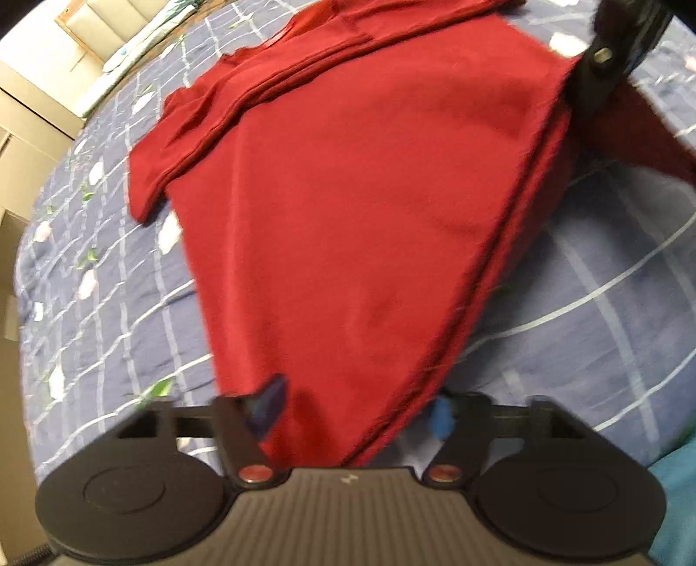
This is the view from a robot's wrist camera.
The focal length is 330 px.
is the spot at x=554, y=272 closer than 20 centimetres to the camera
A: No
B: Yes
=> B
Could you estimate how far the spot at x=146, y=336 is from the camera?
A: 12 centimetres
B: 24 centimetres
C: 17 centimetres
D: 35 centimetres
=> B
The spot at x=222, y=311 is how far from the camera?
A: 20 centimetres
B: 41 centimetres
=> A
How much farther from the camera is the spot at x=125, y=174 than the spot at x=563, y=171?
A: 8 centimetres
B: 13 centimetres
C: 22 centimetres
=> C
